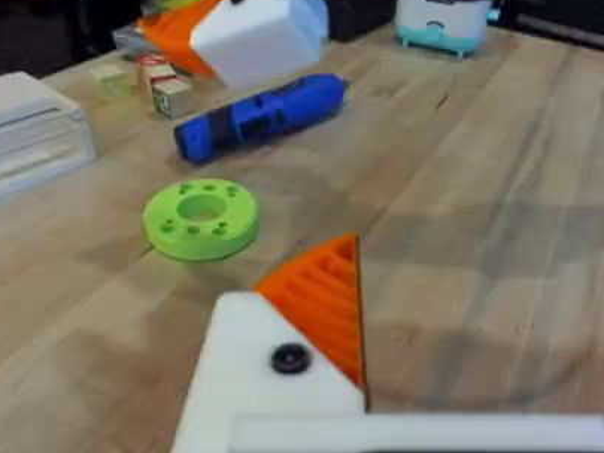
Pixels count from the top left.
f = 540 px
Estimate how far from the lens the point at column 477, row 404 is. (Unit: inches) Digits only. 12.7
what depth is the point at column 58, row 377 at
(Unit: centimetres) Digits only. 34.2
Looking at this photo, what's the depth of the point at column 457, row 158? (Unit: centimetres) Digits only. 55.3
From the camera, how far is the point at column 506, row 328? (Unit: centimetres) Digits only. 37.1
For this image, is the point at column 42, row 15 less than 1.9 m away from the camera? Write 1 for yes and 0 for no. 0
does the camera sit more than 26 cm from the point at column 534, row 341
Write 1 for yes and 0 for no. 1
